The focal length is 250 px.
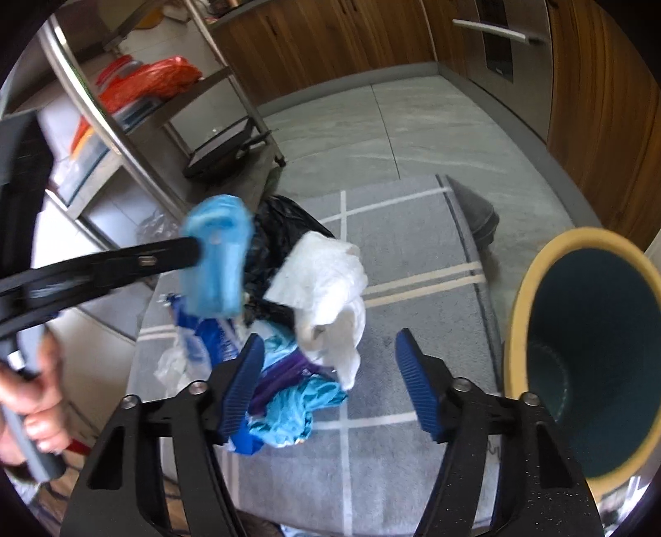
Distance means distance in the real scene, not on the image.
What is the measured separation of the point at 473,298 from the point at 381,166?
2.054ft

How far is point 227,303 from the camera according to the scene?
153 mm

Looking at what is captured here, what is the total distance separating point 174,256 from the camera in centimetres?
12.2

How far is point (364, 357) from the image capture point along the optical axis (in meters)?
0.218

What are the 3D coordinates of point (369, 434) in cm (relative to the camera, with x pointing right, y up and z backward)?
(3.1, -13.4, -17.7)

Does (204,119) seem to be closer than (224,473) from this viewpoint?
No

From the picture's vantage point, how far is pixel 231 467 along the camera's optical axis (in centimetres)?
18.7

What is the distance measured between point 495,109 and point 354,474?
42.66 inches

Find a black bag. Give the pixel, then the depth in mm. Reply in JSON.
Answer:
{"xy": [280, 223], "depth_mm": 201}

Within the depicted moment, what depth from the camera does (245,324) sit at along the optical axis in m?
0.179

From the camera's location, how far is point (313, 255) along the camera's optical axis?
6.30 inches

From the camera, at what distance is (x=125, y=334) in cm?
54.3

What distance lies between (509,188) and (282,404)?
2.283ft

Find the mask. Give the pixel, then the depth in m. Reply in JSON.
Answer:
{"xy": [216, 256], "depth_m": 0.145}

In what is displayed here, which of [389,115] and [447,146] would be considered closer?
[447,146]

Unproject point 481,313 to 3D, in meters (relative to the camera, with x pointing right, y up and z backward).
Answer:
(0.134, -0.037, -0.198)

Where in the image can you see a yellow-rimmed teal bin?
(578, 351)

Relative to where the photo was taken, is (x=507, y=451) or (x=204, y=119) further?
(x=204, y=119)

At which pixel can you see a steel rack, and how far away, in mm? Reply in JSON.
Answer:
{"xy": [136, 136], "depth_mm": 291}

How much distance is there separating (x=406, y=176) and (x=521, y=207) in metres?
0.335

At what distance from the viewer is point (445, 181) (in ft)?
0.968
